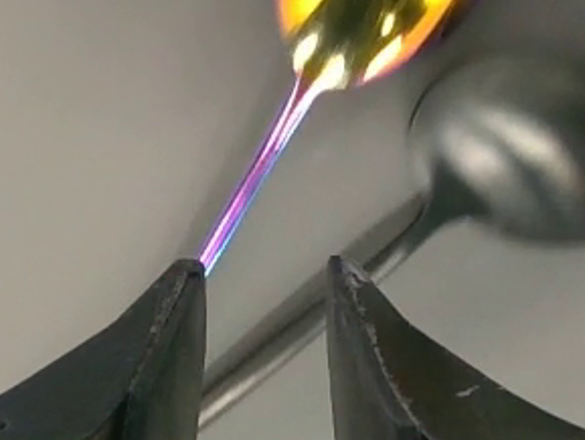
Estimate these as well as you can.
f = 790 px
Input: If I'm looking through this camera, how far away is point [15, 94]? Reply in plain English.
Output: Somewhere near 0.179 m.
Input: Give me the direct distance from point [274, 43] to point [15, 94]. Reply in plain English.
Output: Best guess: 0.063 m.
Input: Which sits closer to the camera, point [523, 165] or point [207, 213], in this frame? Reply in plain English.
Output: Point [523, 165] is nearer the lens.
Input: If I drew a straight line from point [523, 165] to point [541, 422], how long would it be? Reply in plain English.
Output: ~0.082 m
